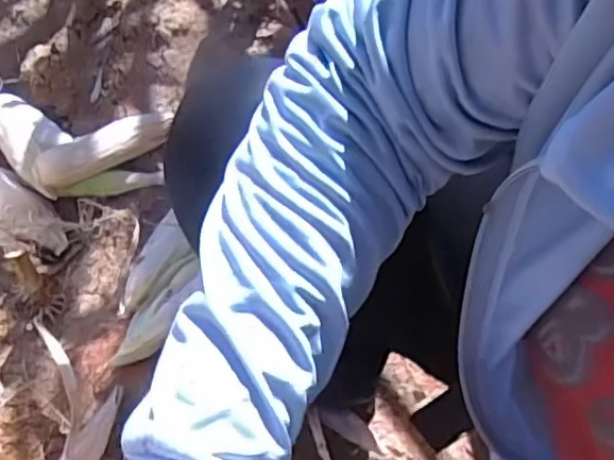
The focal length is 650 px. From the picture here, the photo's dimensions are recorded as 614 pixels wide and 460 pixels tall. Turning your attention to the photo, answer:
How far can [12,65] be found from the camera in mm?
954

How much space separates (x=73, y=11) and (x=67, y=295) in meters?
0.450

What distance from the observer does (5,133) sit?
33.22 inches

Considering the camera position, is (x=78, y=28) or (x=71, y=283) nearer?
(x=71, y=283)

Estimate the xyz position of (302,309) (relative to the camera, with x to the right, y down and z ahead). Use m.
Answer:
(-0.003, 0.034, 0.287)

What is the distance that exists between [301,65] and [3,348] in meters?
0.630

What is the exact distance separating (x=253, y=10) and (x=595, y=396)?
88.3cm

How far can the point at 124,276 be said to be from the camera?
79.0 centimetres

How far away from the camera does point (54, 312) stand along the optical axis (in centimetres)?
80.3

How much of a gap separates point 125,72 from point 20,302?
0.356 m

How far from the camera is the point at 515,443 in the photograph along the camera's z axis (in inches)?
12.76

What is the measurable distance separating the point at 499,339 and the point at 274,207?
4.64 inches

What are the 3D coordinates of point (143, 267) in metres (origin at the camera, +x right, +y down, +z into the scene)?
(-0.195, 0.044, 0.768)

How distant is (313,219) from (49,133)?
25.39 inches

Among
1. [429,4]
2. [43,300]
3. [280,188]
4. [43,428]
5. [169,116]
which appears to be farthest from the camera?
[169,116]

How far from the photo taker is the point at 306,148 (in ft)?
0.949

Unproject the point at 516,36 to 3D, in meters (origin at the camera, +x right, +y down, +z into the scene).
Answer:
(0.080, -0.075, 0.257)

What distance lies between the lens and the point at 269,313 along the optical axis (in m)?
0.286

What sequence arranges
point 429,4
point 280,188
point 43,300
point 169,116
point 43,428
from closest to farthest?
1. point 429,4
2. point 280,188
3. point 43,428
4. point 43,300
5. point 169,116

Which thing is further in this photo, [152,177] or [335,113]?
[152,177]

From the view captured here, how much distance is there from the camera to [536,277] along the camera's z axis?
0.282 metres

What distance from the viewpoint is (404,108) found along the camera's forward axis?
281 mm

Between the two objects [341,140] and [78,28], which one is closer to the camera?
[341,140]
